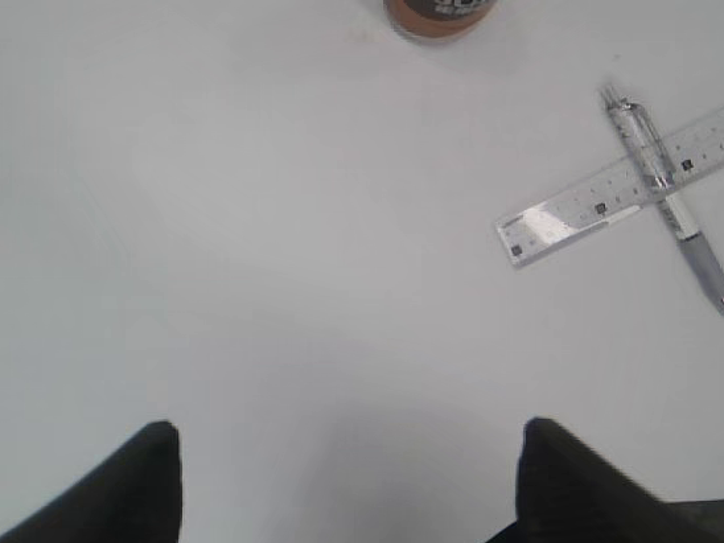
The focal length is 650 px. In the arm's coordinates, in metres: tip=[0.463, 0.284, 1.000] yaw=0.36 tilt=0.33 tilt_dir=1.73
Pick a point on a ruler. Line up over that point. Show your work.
Ruler: at (716, 139)
Going straight down, the gripper lands at: (314, 335)
Offset right in the image ≈ 0.219 m
Offset up in the image ≈ 0.110 m
Image right, in the arm's axes = (cos(yaw), sin(yaw)) = (cos(0.36), sin(0.36)) = (0.936, 0.352)
Image up, in the arm's axes = (-sin(yaw), cos(yaw)) = (-0.352, 0.936)
Move = offset right × image right + offset up × image up = 0.219 × (0.936, 0.352) + 0.110 × (-0.352, 0.936) = (0.166, 0.180) m
New position = tip + move = (0.463, 0.284) + (0.166, 0.180) = (0.629, 0.464) m
Distance to move = √(0.166² + 0.180²) = 0.245 m
Lined up before the move (within 0.02 m)? 0.245 ≥ 0.02, so no
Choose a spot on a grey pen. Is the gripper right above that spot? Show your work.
Grey pen: at (644, 144)
Going straight down, the gripper lands at: (314, 335)
Offset right in the image ≈ 0.175 m
Offset up in the image ≈ 0.105 m
Image right, in the arm's axes = (cos(yaw), sin(yaw)) = (cos(0.36), sin(0.36)) = (0.936, 0.352)
Image up, in the arm's axes = (-sin(yaw), cos(yaw)) = (-0.352, 0.936)
Move = offset right × image right + offset up × image up = 0.175 × (0.936, 0.352) + 0.105 × (-0.352, 0.936) = (0.127, 0.160) m
New position = tip + move = (0.463, 0.284) + (0.127, 0.160) = (0.590, 0.444) m
Distance to move = √(0.127² + 0.160²) = 0.204 m
Lined up (within 0.02 m)? 0.204 ≥ 0.02, so no
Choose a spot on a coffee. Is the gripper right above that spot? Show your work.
Coffee: at (426, 19)
Going straight down, the gripper lands at: (314, 335)
Offset right in the image ≈ 0.051 m
Offset up in the image ≈ 0.157 m
Image right, in the arm's axes = (cos(yaw), sin(yaw)) = (cos(0.36), sin(0.36)) = (0.936, 0.352)
Image up, in the arm's axes = (-sin(yaw), cos(yaw)) = (-0.352, 0.936)
Move = offset right × image right + offset up × image up = 0.051 × (0.936, 0.352) + 0.157 × (-0.352, 0.936) = (-0.008, 0.165) m
New position = tip + move = (0.463, 0.284) + (-0.008, 0.165) = (0.455, 0.449) m
Distance to move = √((-0.008)² + 0.165²) = 0.165 m
Lined up (within 0.02 m)? 0.165 ≥ 0.02, so no
